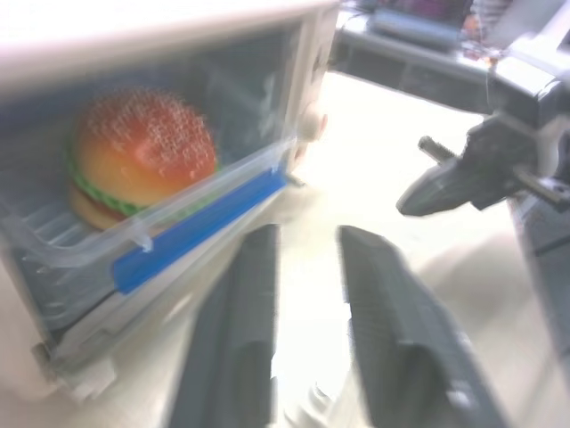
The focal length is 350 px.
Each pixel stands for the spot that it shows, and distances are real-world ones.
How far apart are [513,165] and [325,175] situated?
189mm

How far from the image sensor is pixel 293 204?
359mm

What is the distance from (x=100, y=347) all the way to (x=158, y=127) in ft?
0.46

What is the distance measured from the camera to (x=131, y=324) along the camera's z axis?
0.23m

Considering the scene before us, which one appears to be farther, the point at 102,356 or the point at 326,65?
the point at 326,65

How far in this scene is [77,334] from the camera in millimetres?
194

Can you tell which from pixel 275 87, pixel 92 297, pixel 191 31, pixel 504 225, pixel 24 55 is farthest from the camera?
pixel 504 225

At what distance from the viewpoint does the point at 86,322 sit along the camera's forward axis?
194 mm

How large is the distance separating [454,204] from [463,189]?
0.01 meters

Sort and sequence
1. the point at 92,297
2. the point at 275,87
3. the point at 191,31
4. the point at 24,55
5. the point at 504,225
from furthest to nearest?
the point at 504,225
the point at 275,87
the point at 92,297
the point at 191,31
the point at 24,55

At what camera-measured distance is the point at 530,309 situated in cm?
29.7

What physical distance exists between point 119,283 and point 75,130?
0.342 ft

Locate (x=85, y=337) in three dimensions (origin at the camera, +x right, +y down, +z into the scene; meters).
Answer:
(-0.116, 0.071, 0.203)

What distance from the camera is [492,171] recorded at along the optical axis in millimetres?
282

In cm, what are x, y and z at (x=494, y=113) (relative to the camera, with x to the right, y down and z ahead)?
(16.5, -8.0, 27.3)

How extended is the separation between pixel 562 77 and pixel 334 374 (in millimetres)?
251

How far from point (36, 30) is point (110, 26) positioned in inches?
0.83

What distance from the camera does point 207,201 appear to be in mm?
228

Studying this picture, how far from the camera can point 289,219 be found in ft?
1.11

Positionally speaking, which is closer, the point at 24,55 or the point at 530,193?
the point at 24,55

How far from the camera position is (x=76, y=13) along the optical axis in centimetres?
11.0

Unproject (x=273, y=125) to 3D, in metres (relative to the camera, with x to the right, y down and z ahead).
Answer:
(-0.009, -0.075, 0.294)

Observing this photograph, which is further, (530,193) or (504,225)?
(504,225)
